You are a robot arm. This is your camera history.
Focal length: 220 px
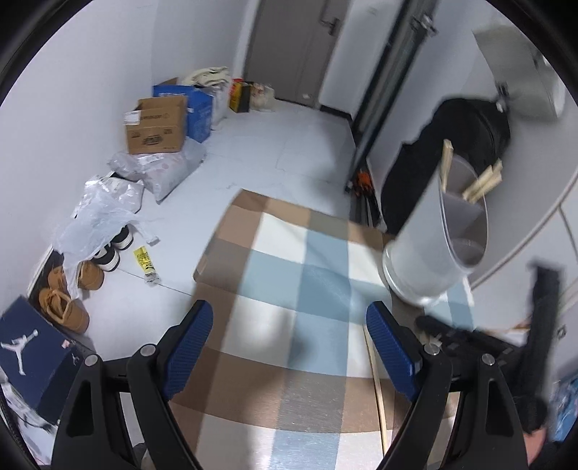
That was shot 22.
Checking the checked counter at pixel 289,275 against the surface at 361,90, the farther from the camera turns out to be the surface at 361,90.
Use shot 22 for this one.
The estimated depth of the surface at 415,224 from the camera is 23 centimetres.
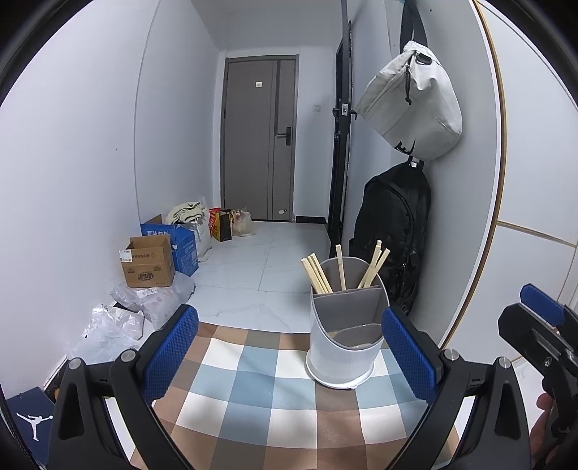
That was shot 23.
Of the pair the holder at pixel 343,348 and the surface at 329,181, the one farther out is the surface at 329,181.
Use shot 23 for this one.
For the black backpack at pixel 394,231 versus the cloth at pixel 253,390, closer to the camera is the cloth.
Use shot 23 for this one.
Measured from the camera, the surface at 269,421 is 23 centimetres away.
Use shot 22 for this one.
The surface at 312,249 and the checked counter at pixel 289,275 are 5 centimetres apart.
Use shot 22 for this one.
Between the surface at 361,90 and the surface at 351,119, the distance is 35 centimetres.
